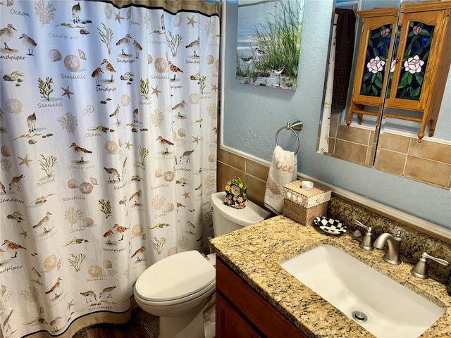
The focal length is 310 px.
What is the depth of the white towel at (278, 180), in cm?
145.7
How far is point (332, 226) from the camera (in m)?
1.278
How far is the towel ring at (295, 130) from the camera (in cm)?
146.3
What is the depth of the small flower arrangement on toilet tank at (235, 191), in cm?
168.8
